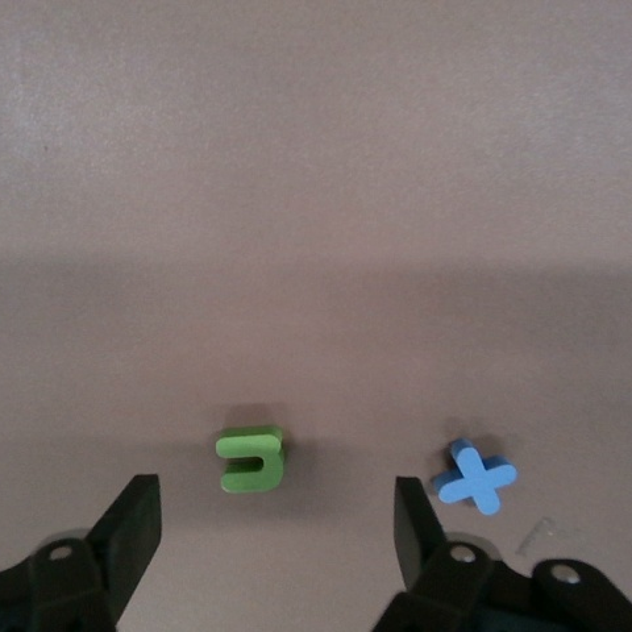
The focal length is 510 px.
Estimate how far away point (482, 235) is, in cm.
17.6
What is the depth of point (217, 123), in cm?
16.8
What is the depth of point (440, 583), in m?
0.099
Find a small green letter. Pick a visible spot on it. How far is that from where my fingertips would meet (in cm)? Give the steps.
Where the fingertips would meet: pixel (276, 514), depth: about 16.4 cm
Small green letter: pixel (253, 448), depth: about 18.6 cm
Forward = object depth - fingertip depth = 18.6 - 16.4 = 2.2 cm
Right of the fingertips: about -1.0 cm
Down from the fingertips: about -1.6 cm
Distance = sqrt(forward^2 + right^2 + down^2) = sqrt(2.2^2 + (-1.0)^2 + (-1.6)^2) = 2.9 cm
